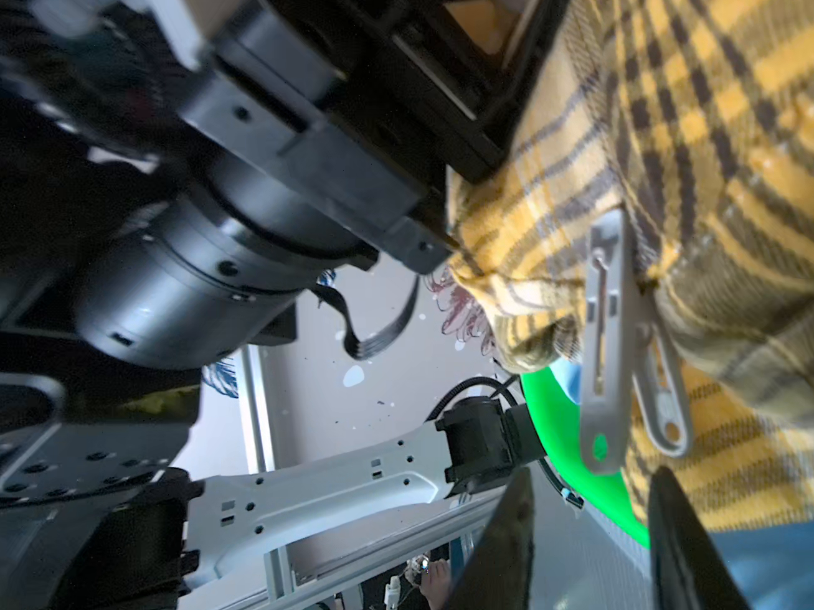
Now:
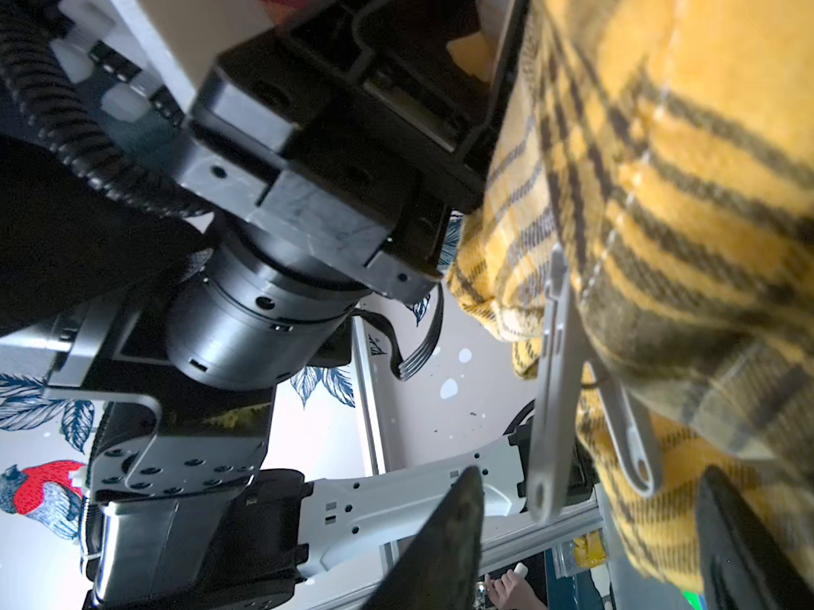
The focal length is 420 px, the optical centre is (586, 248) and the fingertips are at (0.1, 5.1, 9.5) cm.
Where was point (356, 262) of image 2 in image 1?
[378, 227]
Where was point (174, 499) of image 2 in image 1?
[51, 504]
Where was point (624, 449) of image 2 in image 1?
[651, 411]
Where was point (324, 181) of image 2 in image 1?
[361, 137]
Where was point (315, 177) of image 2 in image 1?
[352, 132]
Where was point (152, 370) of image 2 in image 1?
[53, 344]
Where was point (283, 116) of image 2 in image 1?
[327, 61]
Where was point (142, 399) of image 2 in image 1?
[34, 380]
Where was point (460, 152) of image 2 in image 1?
[481, 121]
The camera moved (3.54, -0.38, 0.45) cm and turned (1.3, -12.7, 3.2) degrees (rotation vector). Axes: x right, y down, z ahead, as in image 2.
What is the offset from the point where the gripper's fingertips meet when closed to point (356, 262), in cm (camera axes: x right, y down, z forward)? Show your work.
In image 1: (378, 227)
Lens distortion: small
With the camera's turn undone = (378, 227) rotated by (-1.3, 12.7, -3.2) degrees = (484, 246)
Parallax in x = 484 - 356 = 128 px
Pixels from centre = 484 - 586 = -102 px
Depth = (focal length * move right - pixels from centre * move ahead) / parallax = (420 * 3.54 - (-102) * 0.45) / 128 = (1486.8 - (-45.9)) / 128 = 1532.7 / 128 = 12.0 cm
Right of the camera = (x - centre x) * depth / focal length = (356 - 586) * 12.0 / 420 = -6.6 cm
Down from the camera = (y - centre y) * depth / focal length = (262 - 248) * 12.0 / 420 = 0.4 cm
Offset = (right, down, depth) - fingertips = (-6.6, 0.4, 12.0) - (0.1, 5.1, 9.5) = (-6.7, -4.7, 2.5) cm
Is that point where the fingertips would close? no
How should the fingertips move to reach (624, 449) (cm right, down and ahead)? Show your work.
In image 1: (651, 411)
Lens distortion: small
With the camera's turn undone = (651, 411) rotated by (-1.3, 12.7, -3.2) degrees = (763, 426)
Parallax in x = 763 - 624 = 139 px
Pixels from centre = 763 - 586 = 177 px
Depth = (focal length * move right - pixels from centre * move ahead) / parallax = (420 * 3.54 - 177 * 0.45) / 139 = (1486.8 - 79.65) / 139 = 1407.15 / 139 = 10.1 cm
Right of the camera ≈ 0.9 cm
Down from the camera ≈ 4.5 cm
Offset = (right, down, depth) - fingertips = (0.9, 4.5, 10.1) - (0.1, 5.1, 9.5) = (0.8, -0.6, 0.6) cm
Is that point where the fingertips would close? maybe
